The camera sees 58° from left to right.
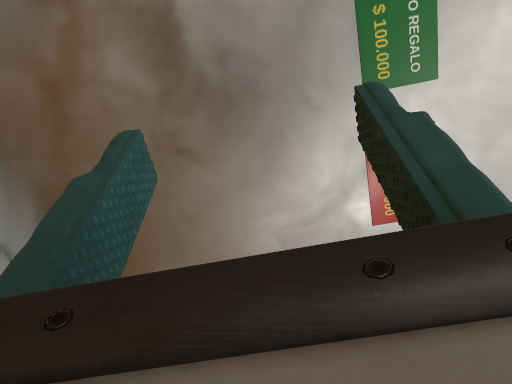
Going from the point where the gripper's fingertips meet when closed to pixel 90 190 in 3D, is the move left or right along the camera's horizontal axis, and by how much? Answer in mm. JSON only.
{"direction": "left", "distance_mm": 48}

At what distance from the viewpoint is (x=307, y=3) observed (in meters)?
0.310

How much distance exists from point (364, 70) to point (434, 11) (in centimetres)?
5.8

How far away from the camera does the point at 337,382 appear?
5.3 centimetres

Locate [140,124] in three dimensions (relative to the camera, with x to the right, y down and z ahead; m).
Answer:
(-0.088, -0.051, 0.352)

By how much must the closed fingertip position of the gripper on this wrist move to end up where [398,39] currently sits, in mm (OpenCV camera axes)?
(101, -83, 136)

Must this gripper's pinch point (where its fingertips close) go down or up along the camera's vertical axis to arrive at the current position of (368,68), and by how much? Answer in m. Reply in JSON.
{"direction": "up", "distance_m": 0.065}

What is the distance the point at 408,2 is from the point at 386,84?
0.056m

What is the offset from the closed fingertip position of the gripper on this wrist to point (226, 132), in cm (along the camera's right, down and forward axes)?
(-2.1, -2.3, 17.1)

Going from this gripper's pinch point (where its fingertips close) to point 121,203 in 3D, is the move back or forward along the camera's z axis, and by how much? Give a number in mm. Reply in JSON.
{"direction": "back", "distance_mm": 34}

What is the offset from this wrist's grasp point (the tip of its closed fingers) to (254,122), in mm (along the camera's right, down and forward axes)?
(1, -30, 167)

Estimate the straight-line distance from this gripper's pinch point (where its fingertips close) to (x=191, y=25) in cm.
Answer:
16.6

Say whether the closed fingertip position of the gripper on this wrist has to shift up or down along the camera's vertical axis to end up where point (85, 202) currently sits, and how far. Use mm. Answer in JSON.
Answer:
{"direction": "down", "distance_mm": 26}

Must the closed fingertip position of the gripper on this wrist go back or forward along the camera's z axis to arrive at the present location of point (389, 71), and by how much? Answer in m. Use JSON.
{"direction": "forward", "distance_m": 0.147}

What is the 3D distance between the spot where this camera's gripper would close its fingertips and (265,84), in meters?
0.162

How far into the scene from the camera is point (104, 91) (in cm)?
33.9

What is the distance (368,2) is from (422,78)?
0.223 feet

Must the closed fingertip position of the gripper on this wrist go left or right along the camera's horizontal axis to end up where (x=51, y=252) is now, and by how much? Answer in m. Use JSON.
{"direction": "left", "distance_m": 0.048}

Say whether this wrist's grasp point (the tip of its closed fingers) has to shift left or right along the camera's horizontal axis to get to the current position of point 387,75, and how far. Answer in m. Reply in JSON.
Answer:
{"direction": "right", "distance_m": 0.096}

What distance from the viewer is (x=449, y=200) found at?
97 mm
